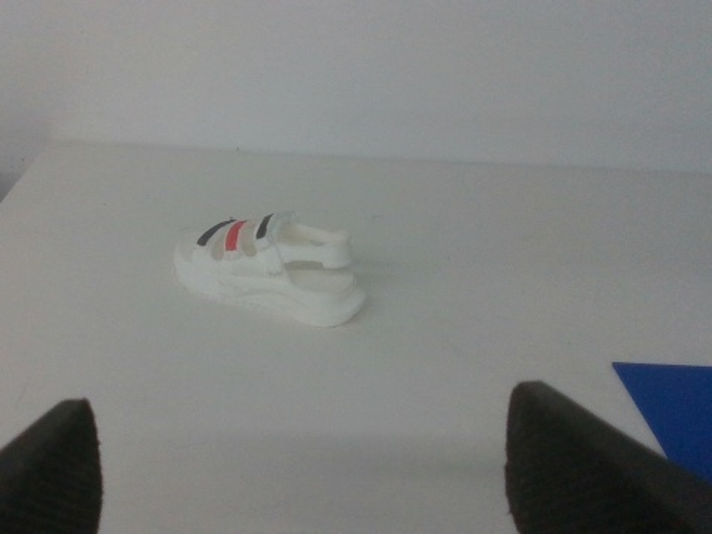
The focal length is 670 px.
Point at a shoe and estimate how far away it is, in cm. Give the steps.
Location: (269, 270)
Endpoints: (193, 241), (358, 284)
Size in the image = sqrt((358 - 193)^2 + (284 - 241)^2) = 171 px
Physical size: about 10.6 cm
Depth = focal length * physical size / size in the image = 670 * 10.6 / 171 = 41.5 cm
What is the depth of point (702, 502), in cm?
7.7
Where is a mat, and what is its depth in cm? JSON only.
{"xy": [700, 408], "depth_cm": 35.1}
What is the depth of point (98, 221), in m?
0.508
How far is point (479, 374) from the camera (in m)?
0.371
